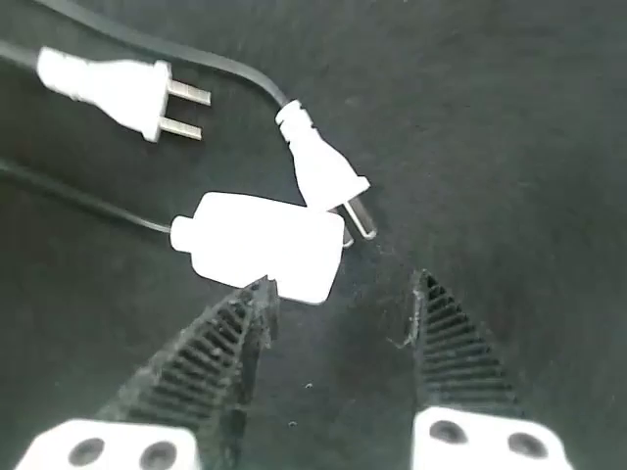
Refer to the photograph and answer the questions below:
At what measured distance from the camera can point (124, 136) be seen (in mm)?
161

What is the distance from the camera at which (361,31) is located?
160 mm

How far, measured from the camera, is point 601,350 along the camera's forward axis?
197mm

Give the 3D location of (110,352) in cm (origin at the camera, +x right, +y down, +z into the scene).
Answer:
(-7.9, 5.0, 17.8)

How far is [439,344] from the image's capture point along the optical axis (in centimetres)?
10.0

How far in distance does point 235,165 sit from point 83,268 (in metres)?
0.070

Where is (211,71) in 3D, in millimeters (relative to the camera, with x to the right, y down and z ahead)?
(-35, -56, 159)

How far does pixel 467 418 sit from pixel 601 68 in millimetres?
156

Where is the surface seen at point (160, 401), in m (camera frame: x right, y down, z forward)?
(-0.028, 0.033, 0.084)

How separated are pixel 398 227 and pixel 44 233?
13.4 centimetres

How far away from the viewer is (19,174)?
161 mm

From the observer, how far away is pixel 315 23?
0.519ft

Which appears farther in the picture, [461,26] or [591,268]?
[591,268]

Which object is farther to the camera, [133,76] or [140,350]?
[140,350]

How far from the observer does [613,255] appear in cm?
18.7

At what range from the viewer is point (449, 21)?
16.2 cm

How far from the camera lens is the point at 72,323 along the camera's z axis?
17.4 centimetres

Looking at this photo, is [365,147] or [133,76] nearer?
[133,76]

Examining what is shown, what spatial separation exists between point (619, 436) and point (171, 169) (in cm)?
23.6

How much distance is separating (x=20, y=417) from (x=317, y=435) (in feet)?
0.405

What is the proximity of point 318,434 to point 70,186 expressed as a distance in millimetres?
143
